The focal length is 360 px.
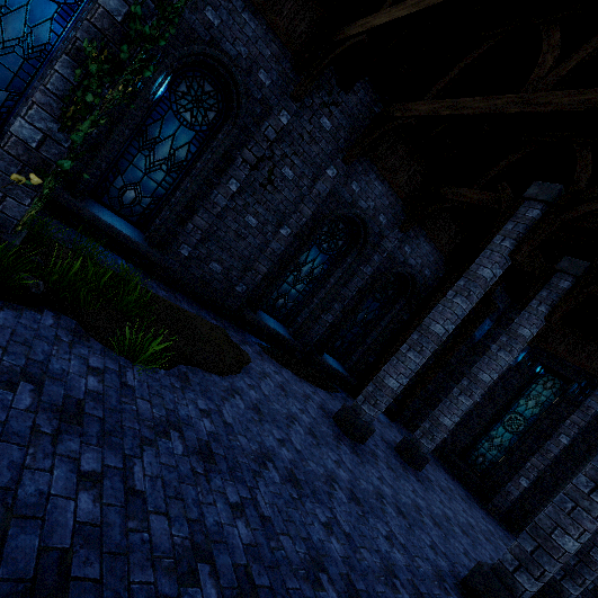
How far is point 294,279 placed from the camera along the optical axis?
1099 cm

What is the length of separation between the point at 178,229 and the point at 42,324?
5.02m

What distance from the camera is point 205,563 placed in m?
2.70

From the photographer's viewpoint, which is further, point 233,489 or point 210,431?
point 210,431

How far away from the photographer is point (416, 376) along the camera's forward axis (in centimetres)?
1445

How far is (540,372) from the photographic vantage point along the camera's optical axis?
14.0 metres

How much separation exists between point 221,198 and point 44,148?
489 cm

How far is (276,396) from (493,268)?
5.61 m

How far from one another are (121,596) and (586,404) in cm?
1478

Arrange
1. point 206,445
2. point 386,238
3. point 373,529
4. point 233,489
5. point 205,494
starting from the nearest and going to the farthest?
1. point 205,494
2. point 233,489
3. point 206,445
4. point 373,529
5. point 386,238

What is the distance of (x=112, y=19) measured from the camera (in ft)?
12.4

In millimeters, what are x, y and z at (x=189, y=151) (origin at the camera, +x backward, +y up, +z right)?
(-8396, 3386, -2534)

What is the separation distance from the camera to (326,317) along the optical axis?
11.5 m

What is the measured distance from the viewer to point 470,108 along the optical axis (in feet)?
23.5

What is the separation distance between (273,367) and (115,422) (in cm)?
590

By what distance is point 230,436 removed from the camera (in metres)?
4.66

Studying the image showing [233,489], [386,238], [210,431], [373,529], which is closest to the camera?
[233,489]

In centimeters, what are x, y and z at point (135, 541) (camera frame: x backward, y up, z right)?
(-247, -173, -117)

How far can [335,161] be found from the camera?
9569 mm

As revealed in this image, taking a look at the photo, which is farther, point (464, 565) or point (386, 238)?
point (386, 238)

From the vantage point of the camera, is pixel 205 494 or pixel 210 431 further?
pixel 210 431

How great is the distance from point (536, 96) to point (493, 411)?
11573 millimetres

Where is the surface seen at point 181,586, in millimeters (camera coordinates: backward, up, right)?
(-2413, -2016, -825)
